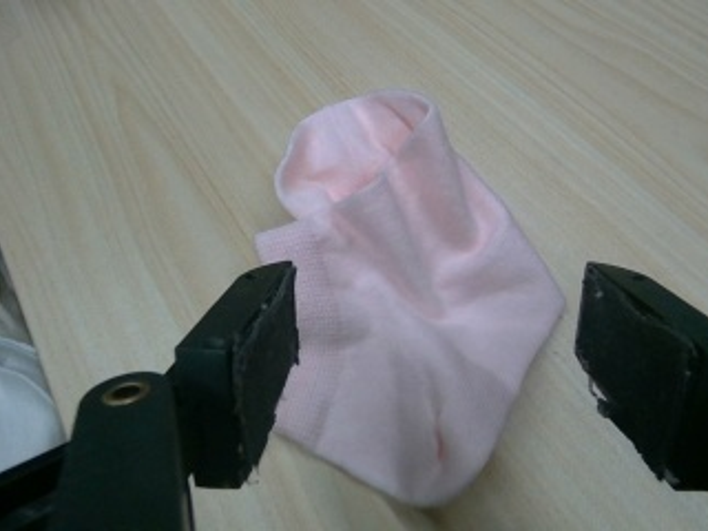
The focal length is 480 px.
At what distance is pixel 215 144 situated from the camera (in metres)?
0.209

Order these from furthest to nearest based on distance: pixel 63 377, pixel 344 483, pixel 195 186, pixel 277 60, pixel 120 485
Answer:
pixel 277 60
pixel 195 186
pixel 63 377
pixel 344 483
pixel 120 485

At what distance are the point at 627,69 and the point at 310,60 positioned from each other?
143 mm

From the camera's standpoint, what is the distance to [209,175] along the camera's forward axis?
0.201 m

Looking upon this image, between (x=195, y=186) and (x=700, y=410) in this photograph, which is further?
(x=195, y=186)

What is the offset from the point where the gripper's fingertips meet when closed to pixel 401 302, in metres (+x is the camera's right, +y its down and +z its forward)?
(-0.002, 0.004, 0.048)

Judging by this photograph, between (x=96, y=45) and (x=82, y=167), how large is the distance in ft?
0.259

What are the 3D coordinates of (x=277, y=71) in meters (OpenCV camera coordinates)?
(-0.035, -0.089, 0.225)

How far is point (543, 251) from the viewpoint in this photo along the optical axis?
16.7 cm

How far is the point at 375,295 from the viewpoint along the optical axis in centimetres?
16.1

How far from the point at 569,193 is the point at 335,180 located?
0.089m

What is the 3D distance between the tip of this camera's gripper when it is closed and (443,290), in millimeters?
50

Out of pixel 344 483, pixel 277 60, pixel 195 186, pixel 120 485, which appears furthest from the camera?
pixel 277 60

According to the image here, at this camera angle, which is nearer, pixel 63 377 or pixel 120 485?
pixel 120 485

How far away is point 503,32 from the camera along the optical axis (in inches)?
8.73

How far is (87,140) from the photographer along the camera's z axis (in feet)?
0.718

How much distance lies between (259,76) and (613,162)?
159 millimetres

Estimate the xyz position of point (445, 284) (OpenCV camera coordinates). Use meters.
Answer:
(0.032, 0.006, 0.162)

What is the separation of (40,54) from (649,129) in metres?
0.287

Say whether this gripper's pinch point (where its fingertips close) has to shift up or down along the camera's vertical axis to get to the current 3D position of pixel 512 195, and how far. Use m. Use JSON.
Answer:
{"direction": "up", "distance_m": 0.035}

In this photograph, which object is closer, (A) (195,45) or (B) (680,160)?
(B) (680,160)

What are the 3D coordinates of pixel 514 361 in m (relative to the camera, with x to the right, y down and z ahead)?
(0.051, 0.031, 0.149)

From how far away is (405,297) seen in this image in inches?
6.28

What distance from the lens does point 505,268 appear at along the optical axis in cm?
16.2

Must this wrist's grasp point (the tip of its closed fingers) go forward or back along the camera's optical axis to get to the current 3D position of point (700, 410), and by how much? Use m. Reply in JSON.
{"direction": "back", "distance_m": 0.047}

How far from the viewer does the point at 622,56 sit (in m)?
0.207

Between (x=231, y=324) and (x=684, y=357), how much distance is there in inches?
2.67
